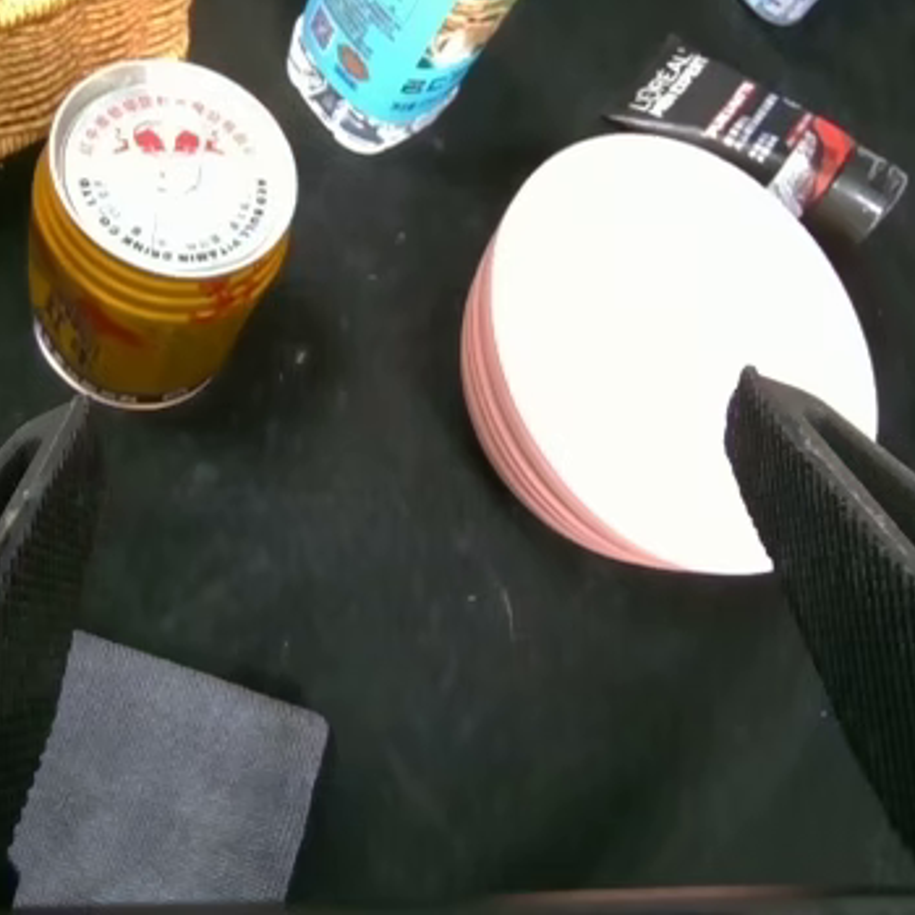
**Question:** If this photo were printed and then turned round through a full circle, which side would the black tube be on, left or right?
**Answer:** right

**Question:** Rotating the image by a half turn, which half holds the black tube, left or right?
**Answer:** left

